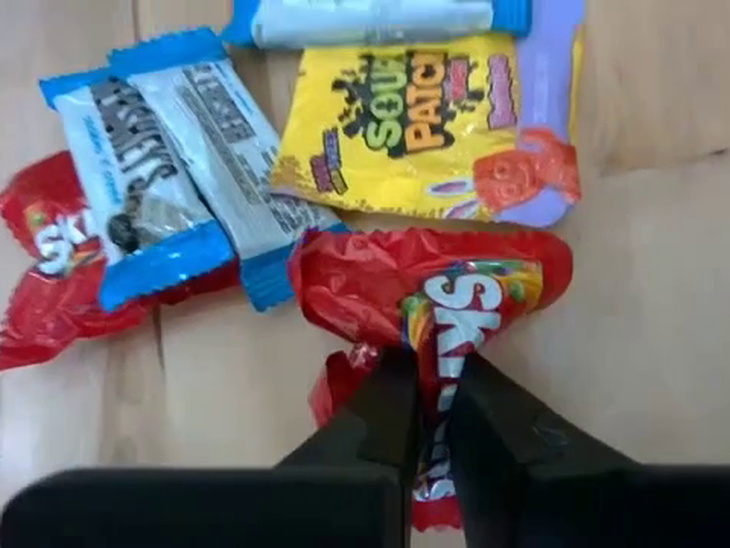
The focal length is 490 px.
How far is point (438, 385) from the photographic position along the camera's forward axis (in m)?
0.088

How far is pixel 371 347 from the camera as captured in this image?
0.337ft

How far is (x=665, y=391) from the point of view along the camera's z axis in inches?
4.57

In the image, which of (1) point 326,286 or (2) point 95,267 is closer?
(1) point 326,286

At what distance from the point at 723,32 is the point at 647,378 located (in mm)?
98

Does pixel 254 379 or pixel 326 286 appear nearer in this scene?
pixel 326 286

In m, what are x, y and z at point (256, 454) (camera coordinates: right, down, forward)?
(-0.029, 0.049, 0.133)

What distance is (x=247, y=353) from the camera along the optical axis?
14.0cm

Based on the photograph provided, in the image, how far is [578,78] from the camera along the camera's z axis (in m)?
0.136

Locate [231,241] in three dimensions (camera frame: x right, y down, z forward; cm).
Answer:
(-3.4, -0.8, 12.8)

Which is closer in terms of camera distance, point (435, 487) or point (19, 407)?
point (435, 487)

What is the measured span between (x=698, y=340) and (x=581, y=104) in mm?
70

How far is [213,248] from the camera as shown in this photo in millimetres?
126

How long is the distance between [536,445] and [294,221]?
9.0 cm

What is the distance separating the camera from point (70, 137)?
5.85 inches

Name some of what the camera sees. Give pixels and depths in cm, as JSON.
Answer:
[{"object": "crinkly red foil candy packet", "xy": [429, 306], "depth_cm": 9.3}]

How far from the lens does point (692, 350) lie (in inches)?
4.59

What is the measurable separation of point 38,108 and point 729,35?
0.718ft
